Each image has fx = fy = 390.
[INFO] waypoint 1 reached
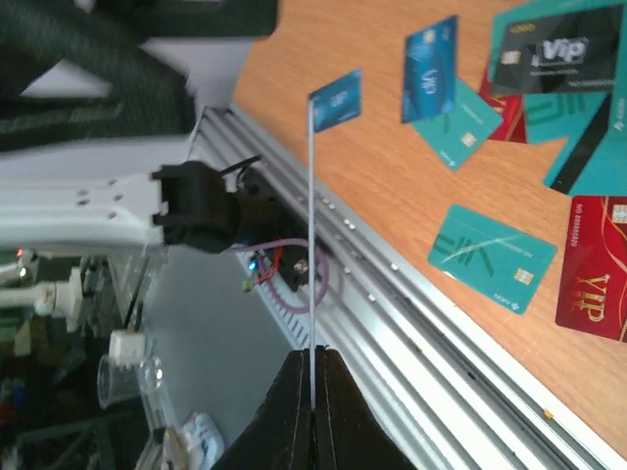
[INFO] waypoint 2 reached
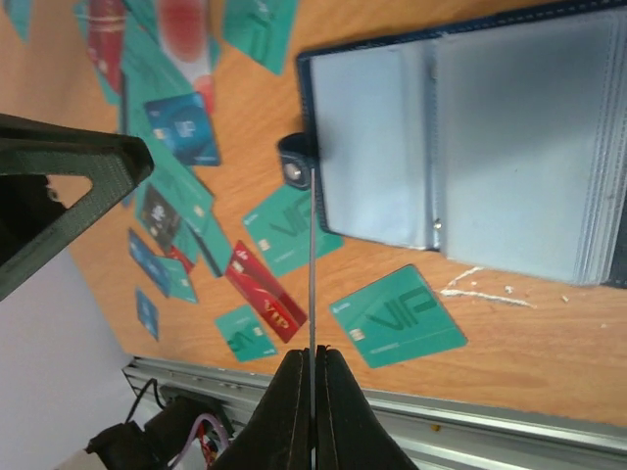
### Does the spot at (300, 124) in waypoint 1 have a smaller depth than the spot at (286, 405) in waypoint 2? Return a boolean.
false

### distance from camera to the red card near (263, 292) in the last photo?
~32.3 centimetres

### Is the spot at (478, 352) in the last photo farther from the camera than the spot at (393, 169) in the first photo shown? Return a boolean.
false

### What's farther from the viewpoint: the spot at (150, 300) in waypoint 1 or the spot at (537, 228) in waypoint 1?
the spot at (150, 300) in waypoint 1

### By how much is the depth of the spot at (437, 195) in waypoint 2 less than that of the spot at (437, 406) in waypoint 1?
12.9 centimetres

